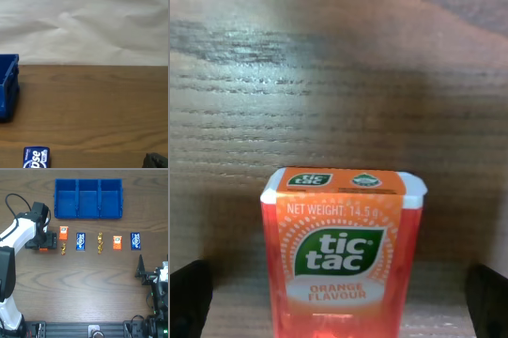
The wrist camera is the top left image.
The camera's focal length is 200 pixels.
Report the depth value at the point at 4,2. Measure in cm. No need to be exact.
49 centimetres or so.

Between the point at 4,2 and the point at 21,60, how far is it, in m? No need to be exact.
They're about 0.16 metres apart.

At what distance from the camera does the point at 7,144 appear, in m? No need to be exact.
Roughly 0.31 metres.

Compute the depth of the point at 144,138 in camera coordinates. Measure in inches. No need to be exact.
Its depth is about 14 inches.

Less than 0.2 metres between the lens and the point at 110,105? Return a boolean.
false

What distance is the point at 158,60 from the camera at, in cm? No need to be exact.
63 centimetres from the camera.

